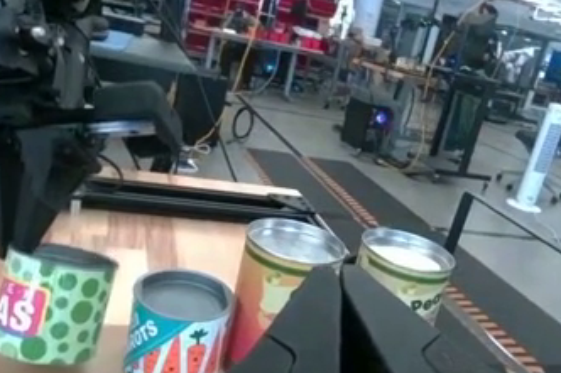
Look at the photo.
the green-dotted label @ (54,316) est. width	0.059 m
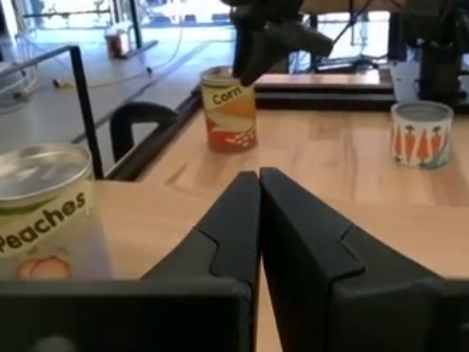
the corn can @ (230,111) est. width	0.064 m
